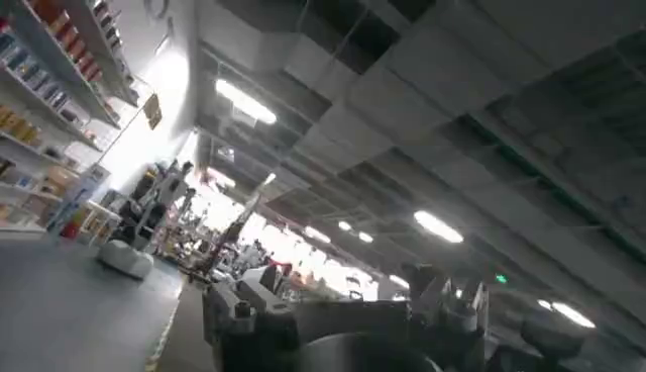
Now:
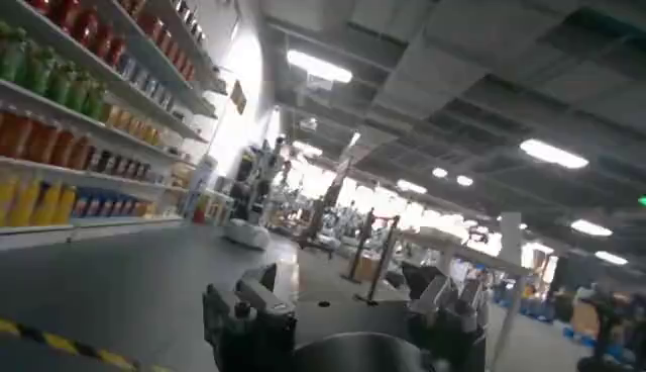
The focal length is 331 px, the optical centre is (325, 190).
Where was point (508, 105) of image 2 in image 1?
[408, 177]
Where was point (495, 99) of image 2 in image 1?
[398, 170]
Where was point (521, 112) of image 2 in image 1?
[417, 186]
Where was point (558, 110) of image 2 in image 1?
[446, 191]
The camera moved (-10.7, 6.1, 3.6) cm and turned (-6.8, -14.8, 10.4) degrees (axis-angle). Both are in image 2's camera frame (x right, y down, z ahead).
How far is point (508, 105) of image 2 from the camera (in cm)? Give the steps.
In image 1: (408, 177)
Lens distortion: small
Corrected for the turn = (408, 177) rotated by (6.8, 14.8, -10.4) degrees = (501, 109)
Shift in x = 501 - 508 = -7 px, too small to triangulate
Depth ≈ 436.5 cm
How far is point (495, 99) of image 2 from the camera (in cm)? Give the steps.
In image 1: (398, 170)
Lens distortion: small
Corrected for the turn = (398, 170) rotated by (6.8, 14.8, -10.4) degrees = (488, 103)
Shift in x = 488 - 495 = -7 px, too small to triangulate
Depth ≈ 439.2 cm
